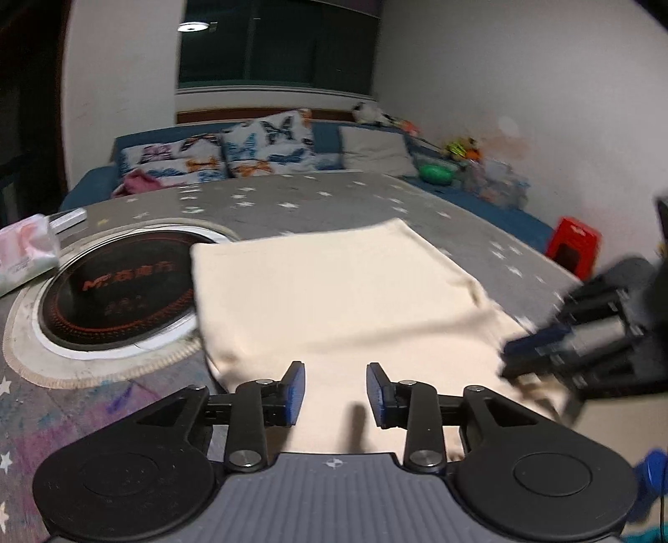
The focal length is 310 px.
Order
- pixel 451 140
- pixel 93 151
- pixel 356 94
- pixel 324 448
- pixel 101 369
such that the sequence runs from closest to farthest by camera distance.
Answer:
pixel 324 448, pixel 101 369, pixel 93 151, pixel 451 140, pixel 356 94

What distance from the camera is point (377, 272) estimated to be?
32.4 centimetres

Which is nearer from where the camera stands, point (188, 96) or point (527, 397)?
point (527, 397)

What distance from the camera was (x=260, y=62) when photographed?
84.65 inches

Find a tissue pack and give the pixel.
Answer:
(25, 255)

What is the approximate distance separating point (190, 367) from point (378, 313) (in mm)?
159

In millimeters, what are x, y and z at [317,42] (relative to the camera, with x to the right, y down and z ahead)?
(-175, -2411, 2266)

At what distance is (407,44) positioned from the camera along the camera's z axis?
2223 mm

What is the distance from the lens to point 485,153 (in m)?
2.045

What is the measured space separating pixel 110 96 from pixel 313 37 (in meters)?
1.974

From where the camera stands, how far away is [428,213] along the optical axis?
20.96 inches

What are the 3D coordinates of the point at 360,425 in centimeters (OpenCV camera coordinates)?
(1.4, 7.4, 16.5)

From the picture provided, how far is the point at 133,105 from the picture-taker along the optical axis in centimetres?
133.9

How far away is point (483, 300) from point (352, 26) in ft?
11.081

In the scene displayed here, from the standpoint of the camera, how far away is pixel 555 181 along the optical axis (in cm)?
162.8

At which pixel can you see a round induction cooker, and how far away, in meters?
(121,288), 0.270 meters

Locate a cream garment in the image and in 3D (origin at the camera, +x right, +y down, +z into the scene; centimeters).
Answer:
[334,293], at (-0.1, -0.1, 28.5)

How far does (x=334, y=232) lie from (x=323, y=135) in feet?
6.377

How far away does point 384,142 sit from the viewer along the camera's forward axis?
218.4 cm

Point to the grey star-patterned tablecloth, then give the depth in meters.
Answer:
[334,201], 0.525 meters

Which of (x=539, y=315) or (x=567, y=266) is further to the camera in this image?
(x=567, y=266)

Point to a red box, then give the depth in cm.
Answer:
[578, 244], 137.3 cm
